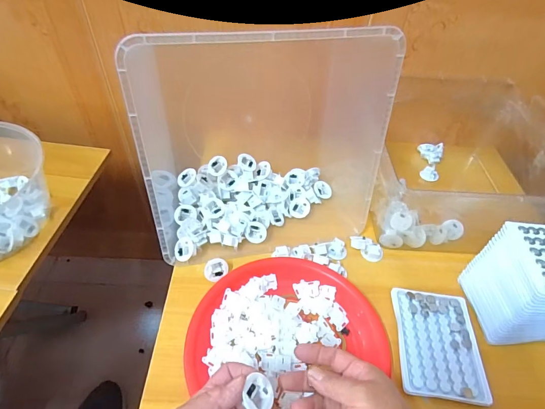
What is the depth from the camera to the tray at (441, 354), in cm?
42.5
